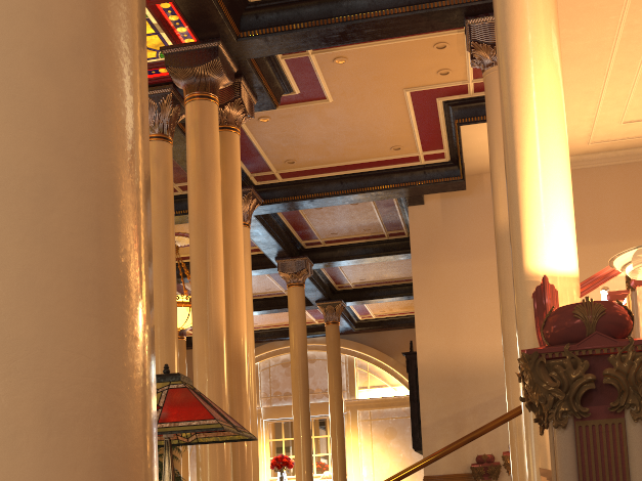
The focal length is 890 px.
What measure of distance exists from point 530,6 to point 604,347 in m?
2.86

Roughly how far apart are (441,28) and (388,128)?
10.6 ft

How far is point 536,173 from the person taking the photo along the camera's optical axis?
4864mm

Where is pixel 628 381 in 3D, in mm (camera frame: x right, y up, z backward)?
(970, -437, -2746)

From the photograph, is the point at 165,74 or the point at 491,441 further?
the point at 491,441

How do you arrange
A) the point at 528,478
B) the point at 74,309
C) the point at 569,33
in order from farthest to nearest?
the point at 569,33 → the point at 528,478 → the point at 74,309

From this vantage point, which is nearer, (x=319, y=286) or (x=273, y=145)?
(x=273, y=145)

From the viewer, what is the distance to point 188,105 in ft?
32.6

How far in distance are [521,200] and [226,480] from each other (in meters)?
5.13

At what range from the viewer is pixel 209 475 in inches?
344

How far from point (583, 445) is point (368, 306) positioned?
2132 cm

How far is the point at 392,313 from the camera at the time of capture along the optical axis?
82.0 ft

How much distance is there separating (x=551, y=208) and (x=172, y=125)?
6988 mm

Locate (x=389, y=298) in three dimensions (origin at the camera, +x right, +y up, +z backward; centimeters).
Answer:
(169, -142, -2191)

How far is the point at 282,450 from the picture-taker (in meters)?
25.8

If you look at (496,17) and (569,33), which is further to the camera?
(569,33)

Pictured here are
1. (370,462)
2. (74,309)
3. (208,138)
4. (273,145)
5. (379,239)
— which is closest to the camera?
(74,309)

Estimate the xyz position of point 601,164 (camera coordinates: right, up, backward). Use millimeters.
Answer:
(4495, 1199, -14703)

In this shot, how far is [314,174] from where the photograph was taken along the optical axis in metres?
14.6

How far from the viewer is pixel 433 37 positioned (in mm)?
10730

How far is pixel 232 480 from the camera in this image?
9516 mm

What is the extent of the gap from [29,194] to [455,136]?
508 inches

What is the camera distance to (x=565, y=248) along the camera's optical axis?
4.75 m
